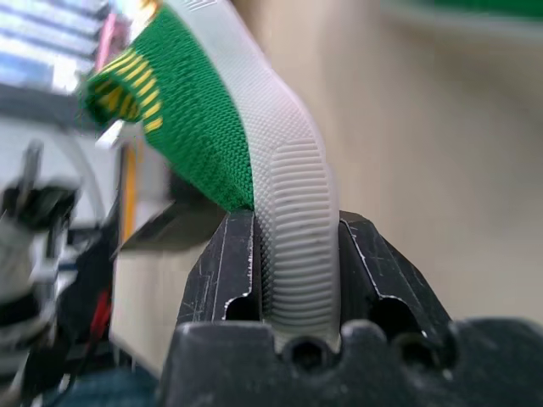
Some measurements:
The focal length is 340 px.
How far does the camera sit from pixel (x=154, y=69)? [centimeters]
~11.4 cm
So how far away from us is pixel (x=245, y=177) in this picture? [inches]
~3.5 in
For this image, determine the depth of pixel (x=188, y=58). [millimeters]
~110 mm
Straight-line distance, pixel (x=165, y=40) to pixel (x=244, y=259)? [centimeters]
~8.9 cm
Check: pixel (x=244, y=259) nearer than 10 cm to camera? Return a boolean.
True
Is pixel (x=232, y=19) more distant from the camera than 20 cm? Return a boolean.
False
